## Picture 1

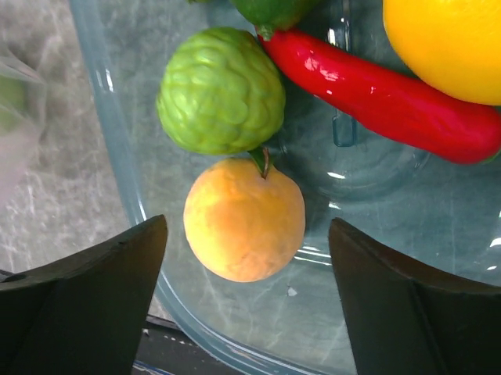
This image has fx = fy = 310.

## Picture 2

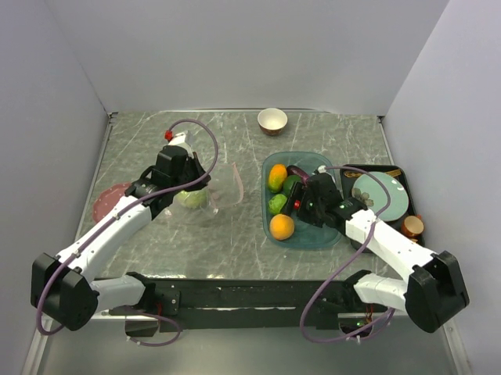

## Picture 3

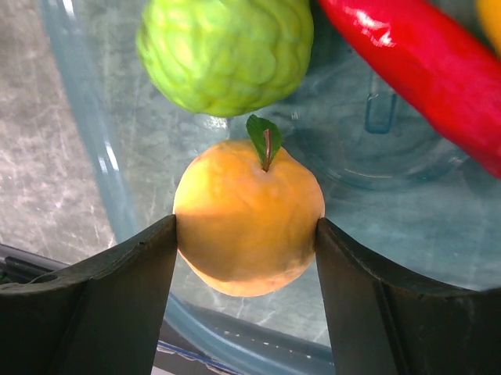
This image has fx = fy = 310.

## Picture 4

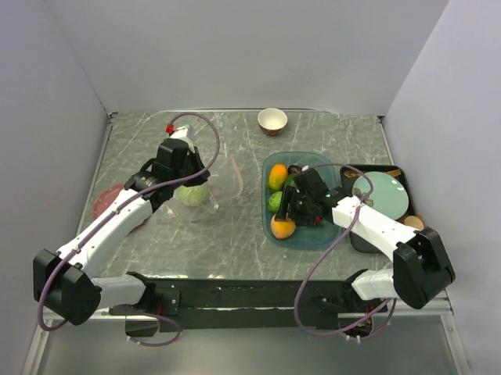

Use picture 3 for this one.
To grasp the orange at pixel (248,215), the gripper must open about 0.070m.
